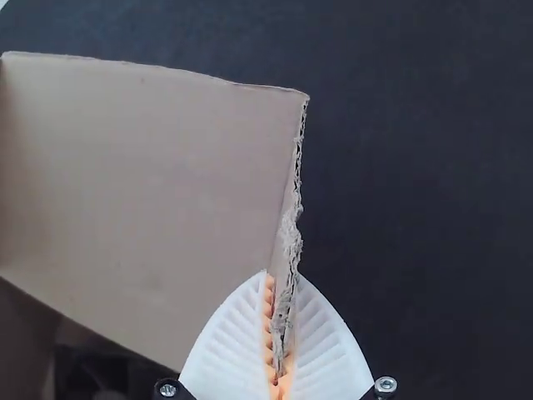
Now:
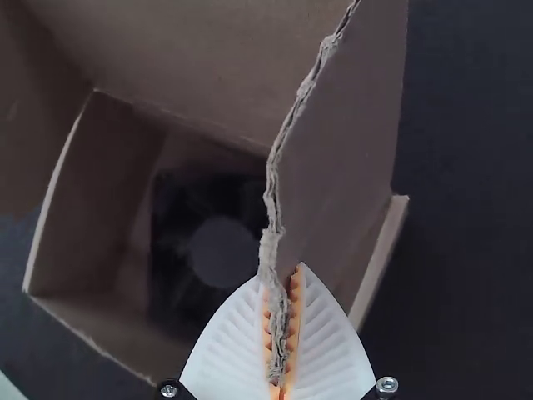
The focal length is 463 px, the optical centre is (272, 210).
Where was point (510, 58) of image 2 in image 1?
[391, 213]
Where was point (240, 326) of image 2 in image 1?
moved
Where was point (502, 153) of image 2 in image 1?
[378, 318]
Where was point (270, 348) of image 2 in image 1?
moved
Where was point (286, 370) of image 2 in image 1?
moved
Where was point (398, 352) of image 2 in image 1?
out of view
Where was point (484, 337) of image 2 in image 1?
out of view
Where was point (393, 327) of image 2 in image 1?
out of view
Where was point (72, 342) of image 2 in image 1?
out of view
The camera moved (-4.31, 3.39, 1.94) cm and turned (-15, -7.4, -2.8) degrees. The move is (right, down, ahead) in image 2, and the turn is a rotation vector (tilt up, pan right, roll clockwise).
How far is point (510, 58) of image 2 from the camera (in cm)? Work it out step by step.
Same point in image 1: (391, 213)
Lens distortion: too large to triangulate
Depth ≈ 25.1 cm
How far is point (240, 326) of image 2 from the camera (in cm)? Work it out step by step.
Same point in image 1: it moved, so can't triangulate
Depth ≈ 12.2 cm
